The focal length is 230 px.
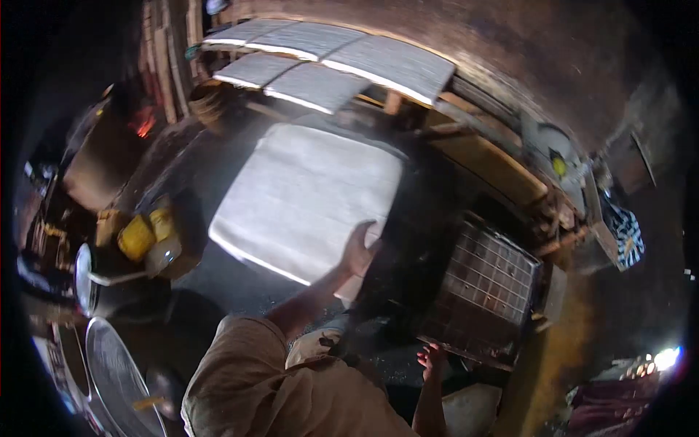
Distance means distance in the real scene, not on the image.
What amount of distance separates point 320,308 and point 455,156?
145.5 cm

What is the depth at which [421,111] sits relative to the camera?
1.352 metres

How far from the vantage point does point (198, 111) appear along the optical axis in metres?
1.245

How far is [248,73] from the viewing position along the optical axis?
1.119 m

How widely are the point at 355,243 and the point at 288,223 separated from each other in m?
0.260

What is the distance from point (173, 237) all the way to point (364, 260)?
4.376ft

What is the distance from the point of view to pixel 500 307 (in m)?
0.788

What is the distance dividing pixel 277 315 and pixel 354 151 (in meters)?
0.559

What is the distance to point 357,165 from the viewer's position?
2.346ft

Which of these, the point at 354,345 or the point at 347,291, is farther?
the point at 354,345

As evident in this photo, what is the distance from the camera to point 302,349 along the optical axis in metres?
0.470

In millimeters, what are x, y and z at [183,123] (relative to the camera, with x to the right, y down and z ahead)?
(-1804, -1007, 1640)

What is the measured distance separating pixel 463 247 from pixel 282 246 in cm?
69.9

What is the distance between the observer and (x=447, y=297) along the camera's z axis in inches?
31.39

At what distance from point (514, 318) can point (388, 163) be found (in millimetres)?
869

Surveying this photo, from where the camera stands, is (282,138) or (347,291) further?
(282,138)

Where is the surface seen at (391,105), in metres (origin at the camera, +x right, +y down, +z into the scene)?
(0.154, -0.522, 0.917)

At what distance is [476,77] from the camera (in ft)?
3.047

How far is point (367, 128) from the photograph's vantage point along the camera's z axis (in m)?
1.199

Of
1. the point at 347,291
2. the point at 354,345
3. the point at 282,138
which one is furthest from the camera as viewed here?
the point at 354,345

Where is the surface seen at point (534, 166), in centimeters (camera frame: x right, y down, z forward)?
(83.2, -25.5, 78.7)

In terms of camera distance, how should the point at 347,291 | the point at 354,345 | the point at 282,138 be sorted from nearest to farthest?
the point at 347,291 → the point at 282,138 → the point at 354,345
